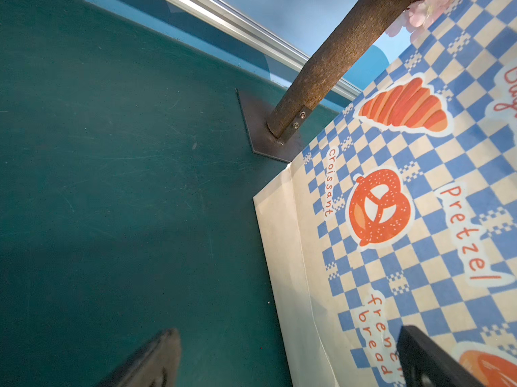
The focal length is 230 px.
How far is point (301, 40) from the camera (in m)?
0.486
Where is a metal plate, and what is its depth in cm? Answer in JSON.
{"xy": [255, 108], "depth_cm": 40.6}
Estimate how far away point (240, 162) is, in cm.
31.8
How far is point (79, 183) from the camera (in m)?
0.190
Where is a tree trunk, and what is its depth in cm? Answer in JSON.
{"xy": [376, 10], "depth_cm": 27.5}
